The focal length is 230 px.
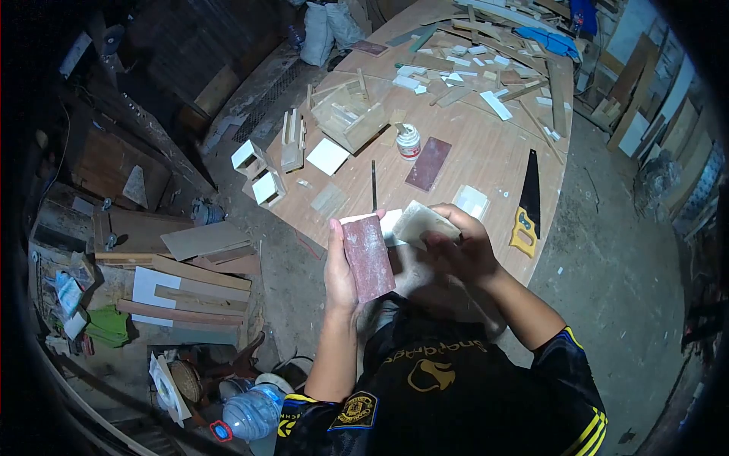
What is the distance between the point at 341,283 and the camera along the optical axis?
272mm

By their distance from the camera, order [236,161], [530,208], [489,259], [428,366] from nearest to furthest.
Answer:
[489,259] < [428,366] < [530,208] < [236,161]

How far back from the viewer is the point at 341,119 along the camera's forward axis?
2.726ft

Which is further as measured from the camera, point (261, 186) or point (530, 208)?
point (261, 186)

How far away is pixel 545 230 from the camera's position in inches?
26.07

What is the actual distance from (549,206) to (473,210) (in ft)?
1.064

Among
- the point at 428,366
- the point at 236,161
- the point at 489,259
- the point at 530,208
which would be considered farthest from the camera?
the point at 236,161

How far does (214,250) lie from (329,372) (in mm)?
1652

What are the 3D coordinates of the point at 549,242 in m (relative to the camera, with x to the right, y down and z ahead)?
(1.218, 0.043, 1.325)

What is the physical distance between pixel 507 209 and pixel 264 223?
176.3 cm

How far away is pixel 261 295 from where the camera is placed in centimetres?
165.0

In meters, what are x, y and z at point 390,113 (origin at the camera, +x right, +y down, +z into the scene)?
(0.055, -0.516, 0.888)

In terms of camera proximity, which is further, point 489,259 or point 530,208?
point 530,208

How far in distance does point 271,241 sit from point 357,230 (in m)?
1.656

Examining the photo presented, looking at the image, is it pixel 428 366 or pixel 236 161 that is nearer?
pixel 428 366

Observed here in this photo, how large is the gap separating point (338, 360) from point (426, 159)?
692 millimetres

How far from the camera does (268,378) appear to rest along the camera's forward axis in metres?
1.014

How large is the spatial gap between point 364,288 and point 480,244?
0.495 feet

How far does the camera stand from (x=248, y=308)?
5.339ft

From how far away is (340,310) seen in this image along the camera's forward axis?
11.33 inches

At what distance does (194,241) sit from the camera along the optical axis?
142.7 centimetres

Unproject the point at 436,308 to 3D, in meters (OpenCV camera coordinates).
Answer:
(0.183, 0.226, 0.689)

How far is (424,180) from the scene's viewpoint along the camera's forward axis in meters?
0.774
